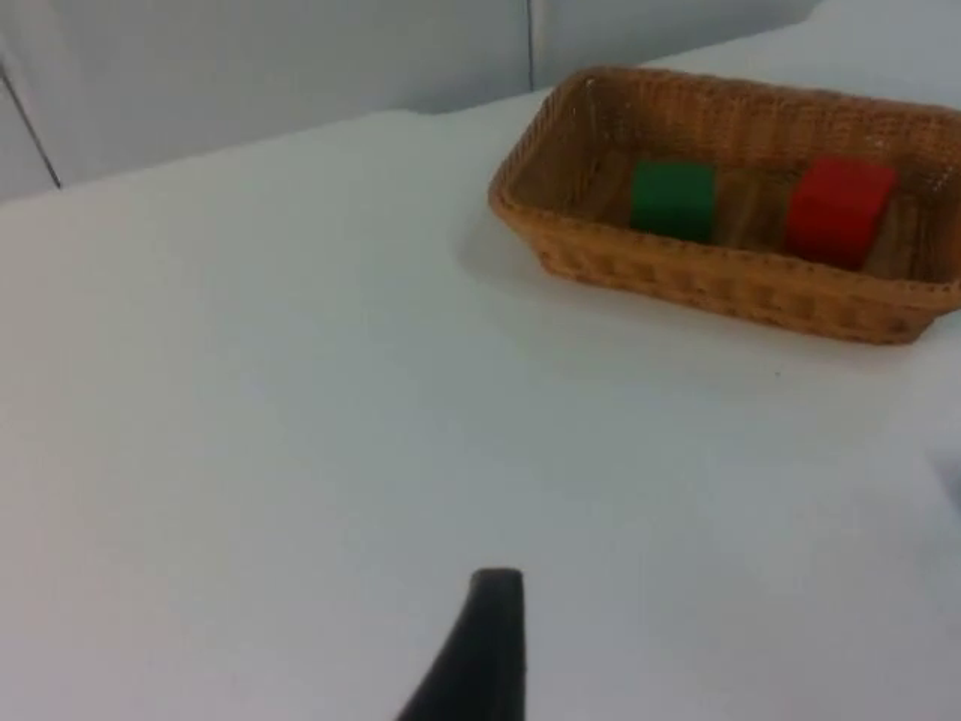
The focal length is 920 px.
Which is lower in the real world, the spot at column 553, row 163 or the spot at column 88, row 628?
spot at column 88, row 628
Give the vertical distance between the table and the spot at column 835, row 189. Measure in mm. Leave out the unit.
63
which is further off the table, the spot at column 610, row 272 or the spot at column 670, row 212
spot at column 670, row 212
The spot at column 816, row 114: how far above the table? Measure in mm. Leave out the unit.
55
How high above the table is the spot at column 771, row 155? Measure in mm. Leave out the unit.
25
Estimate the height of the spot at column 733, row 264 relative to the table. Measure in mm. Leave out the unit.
62
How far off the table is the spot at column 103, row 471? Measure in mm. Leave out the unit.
0
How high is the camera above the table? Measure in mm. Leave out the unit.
405
